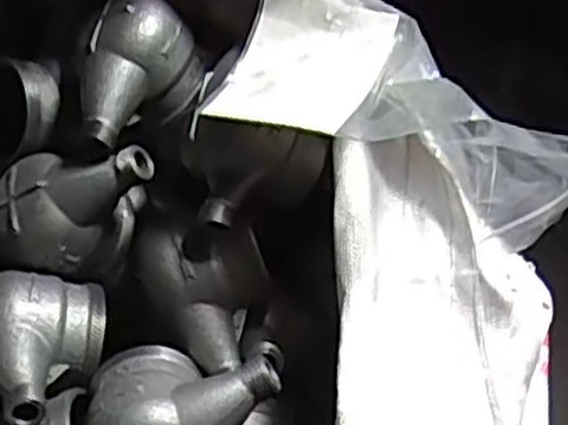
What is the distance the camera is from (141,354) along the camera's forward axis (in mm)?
557

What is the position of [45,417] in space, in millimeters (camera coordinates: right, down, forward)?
(-147, 126, 525)

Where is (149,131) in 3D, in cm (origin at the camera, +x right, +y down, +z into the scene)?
(-9.6, -5.7, 61.4)

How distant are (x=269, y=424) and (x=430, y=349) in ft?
0.456

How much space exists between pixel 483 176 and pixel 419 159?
0.047 metres

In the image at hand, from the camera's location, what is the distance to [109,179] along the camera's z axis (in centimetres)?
56.8

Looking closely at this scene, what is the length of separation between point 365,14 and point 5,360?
0.313 m

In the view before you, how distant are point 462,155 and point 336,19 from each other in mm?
120

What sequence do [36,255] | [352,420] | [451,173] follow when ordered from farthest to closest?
[36,255]
[451,173]
[352,420]

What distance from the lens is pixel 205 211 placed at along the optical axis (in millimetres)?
535

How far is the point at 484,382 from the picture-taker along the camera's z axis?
501 millimetres

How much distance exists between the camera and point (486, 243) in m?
0.553

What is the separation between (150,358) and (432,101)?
241 mm

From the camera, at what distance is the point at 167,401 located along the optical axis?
1.691 ft

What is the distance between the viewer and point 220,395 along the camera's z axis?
521 mm

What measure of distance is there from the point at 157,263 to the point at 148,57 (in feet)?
0.448

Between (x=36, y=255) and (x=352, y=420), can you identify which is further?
(x=36, y=255)

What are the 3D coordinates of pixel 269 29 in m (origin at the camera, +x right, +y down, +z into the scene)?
(-0.009, -0.116, 0.551)

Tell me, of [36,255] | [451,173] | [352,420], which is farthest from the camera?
[36,255]

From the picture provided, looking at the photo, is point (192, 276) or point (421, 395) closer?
point (421, 395)

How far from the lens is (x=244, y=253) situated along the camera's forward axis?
566mm

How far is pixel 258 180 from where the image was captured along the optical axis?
55.2 cm
